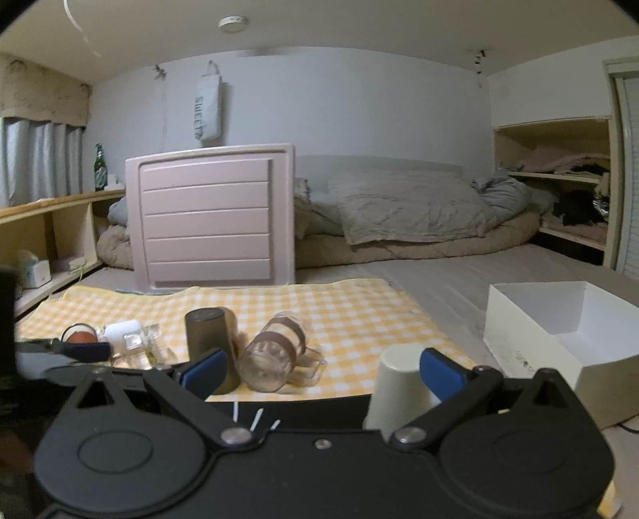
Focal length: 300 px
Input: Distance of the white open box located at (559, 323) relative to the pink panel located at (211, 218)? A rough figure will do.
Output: 36 inches
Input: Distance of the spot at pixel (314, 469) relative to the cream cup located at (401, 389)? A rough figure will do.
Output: 10 inches
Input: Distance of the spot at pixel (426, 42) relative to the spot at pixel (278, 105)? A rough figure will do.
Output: 31 inches
